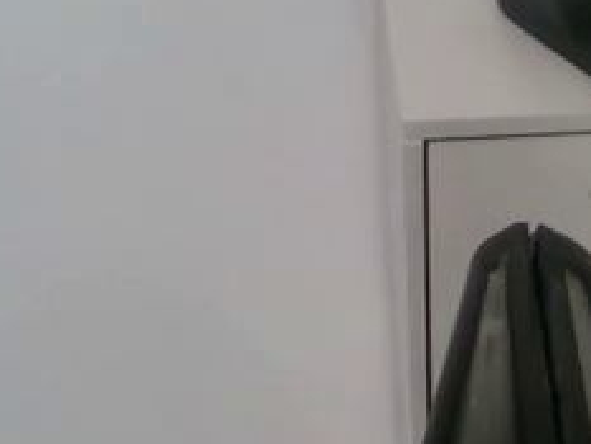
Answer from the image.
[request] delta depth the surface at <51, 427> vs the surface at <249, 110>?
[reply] 16.6 centimetres
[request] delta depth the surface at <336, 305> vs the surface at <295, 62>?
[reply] 10.6 centimetres
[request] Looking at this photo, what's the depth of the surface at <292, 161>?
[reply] 62.5 centimetres
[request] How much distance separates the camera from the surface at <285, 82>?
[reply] 59.4 centimetres
